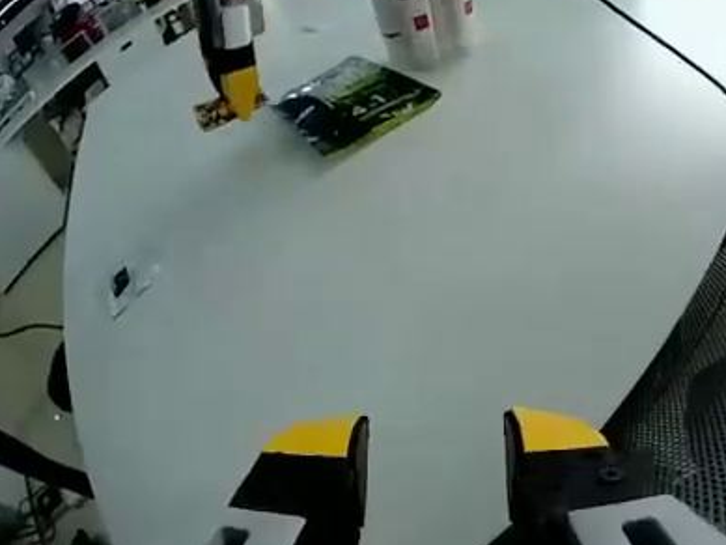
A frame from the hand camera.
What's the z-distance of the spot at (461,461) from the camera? Looks like 157 mm.
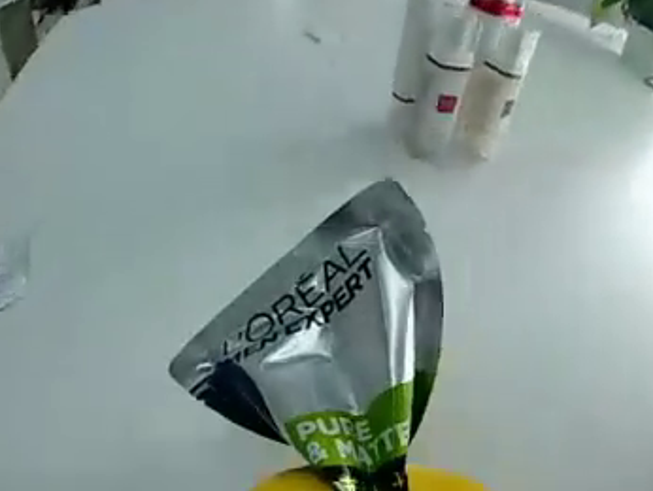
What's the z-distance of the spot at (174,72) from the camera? Looks like 397 mm.
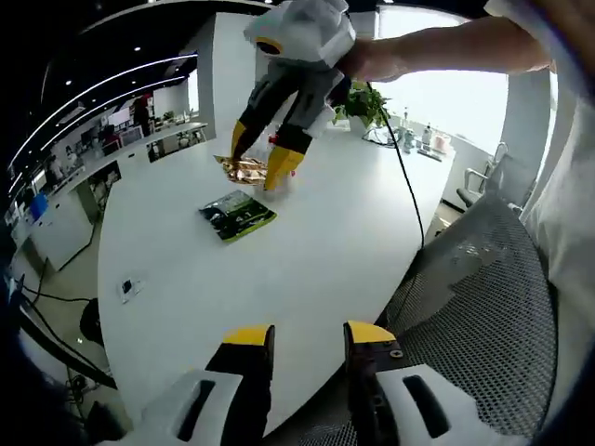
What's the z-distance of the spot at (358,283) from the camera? Looks like 263 mm.
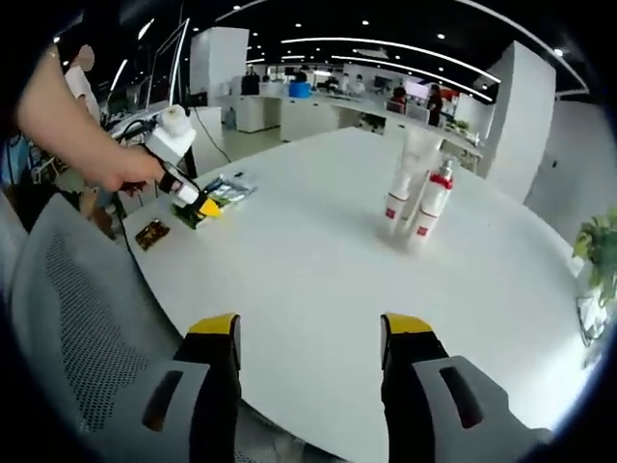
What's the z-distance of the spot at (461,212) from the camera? Looks like 441 mm.
